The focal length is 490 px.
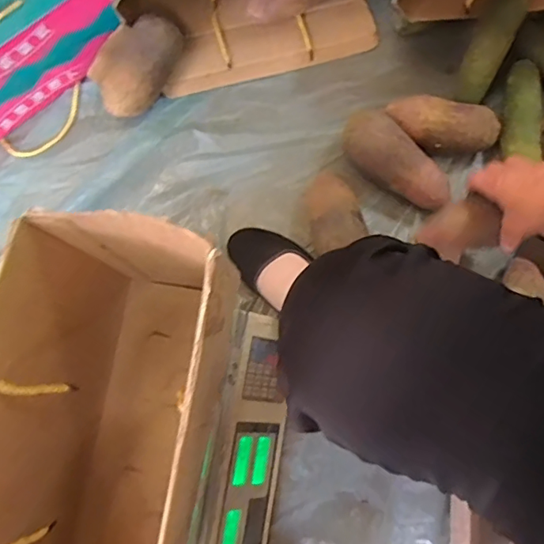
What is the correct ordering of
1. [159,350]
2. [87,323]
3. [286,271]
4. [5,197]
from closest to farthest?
1. [87,323]
2. [159,350]
3. [286,271]
4. [5,197]

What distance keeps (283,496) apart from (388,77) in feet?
2.046

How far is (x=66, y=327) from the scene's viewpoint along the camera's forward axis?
1.468ft

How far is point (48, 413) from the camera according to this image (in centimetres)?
46.7

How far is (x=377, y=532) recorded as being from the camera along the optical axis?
65.4cm

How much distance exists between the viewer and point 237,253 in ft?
2.245

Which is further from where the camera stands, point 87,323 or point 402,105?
point 402,105

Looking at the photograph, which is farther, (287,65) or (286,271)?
(287,65)

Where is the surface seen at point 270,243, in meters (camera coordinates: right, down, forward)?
(-0.002, -0.040, 0.678)

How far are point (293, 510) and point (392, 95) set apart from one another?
61.2 centimetres

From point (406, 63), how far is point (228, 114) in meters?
0.284

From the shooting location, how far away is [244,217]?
721 mm

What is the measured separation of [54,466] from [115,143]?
0.459 meters

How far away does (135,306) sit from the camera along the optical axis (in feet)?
1.874

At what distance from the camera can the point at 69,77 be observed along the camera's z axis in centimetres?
73.2

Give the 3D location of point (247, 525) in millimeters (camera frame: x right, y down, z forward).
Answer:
(-30, 310, 612)

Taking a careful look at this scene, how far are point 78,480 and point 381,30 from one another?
738 millimetres

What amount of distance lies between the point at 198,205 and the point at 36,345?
0.360m

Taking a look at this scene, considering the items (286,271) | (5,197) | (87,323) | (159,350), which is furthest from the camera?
(5,197)

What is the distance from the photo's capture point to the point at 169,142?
2.380 ft

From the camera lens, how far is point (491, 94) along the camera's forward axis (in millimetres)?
728

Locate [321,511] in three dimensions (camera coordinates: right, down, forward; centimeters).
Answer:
(6.5, 31.6, 65.7)
